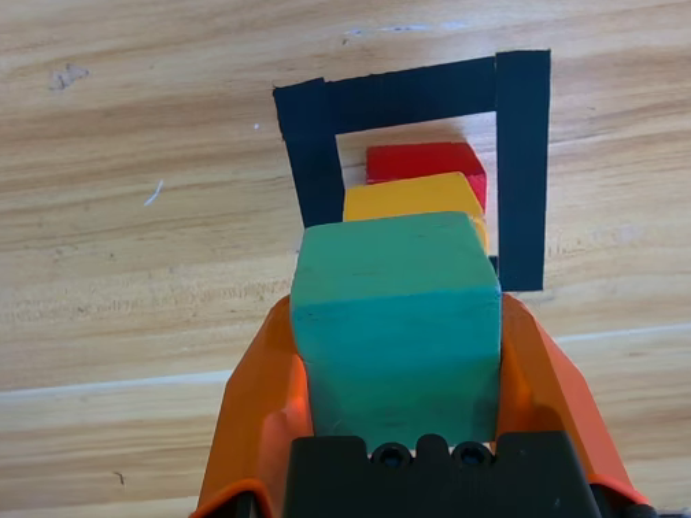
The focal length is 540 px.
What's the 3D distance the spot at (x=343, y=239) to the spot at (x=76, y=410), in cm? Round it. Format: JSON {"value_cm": 23}
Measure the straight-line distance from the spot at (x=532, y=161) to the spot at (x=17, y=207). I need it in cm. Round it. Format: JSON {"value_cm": 22}
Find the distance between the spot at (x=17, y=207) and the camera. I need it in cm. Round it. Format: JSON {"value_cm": 23}
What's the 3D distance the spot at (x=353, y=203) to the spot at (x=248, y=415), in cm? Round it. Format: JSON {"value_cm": 8}
